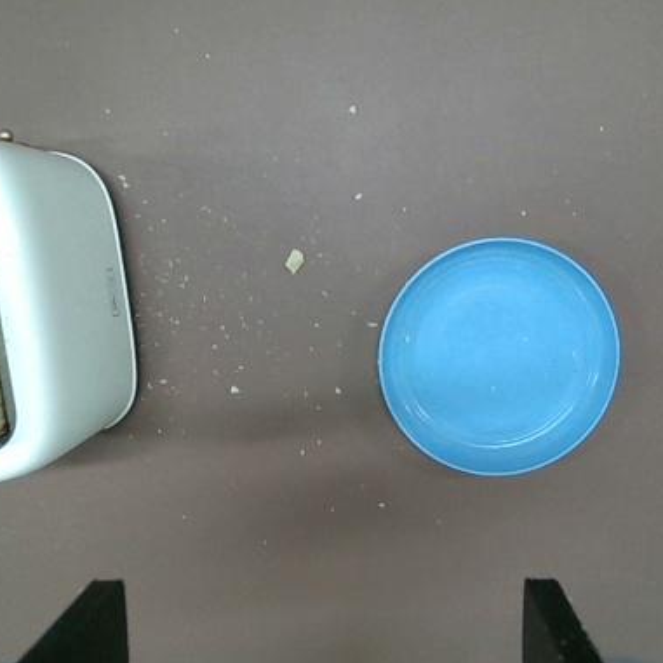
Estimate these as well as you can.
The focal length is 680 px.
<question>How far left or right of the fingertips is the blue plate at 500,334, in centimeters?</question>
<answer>12.0 cm right to line up with the blue plate at 500,334.</answer>
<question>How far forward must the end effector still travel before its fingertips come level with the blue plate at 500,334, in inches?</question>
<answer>Close to 16.2 in.</answer>
